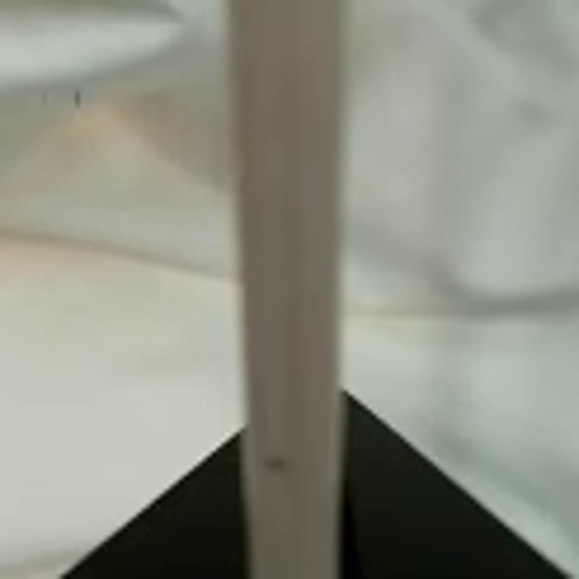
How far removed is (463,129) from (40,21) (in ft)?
0.375

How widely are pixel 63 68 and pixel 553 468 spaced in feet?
0.556

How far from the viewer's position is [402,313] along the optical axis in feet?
1.001

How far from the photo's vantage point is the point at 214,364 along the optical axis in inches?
11.64

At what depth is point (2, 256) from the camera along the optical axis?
0.285 meters

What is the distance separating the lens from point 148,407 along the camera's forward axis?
0.958 ft

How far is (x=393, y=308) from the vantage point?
0.304 metres

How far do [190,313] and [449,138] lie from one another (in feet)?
0.275

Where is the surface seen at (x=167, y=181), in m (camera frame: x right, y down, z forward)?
(-0.032, -0.028, 0.293)

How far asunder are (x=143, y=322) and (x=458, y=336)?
0.280 ft

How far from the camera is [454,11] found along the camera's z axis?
306mm

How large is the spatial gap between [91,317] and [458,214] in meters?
0.101

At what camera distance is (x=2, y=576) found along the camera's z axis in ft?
0.932

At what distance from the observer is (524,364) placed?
0.312m

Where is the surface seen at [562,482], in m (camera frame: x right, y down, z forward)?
(0.075, 0.053, 0.314)

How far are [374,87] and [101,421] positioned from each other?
0.371ft

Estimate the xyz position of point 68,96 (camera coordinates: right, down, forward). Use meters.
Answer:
(-0.056, -0.049, 0.288)

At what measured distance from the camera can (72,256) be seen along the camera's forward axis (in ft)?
0.946
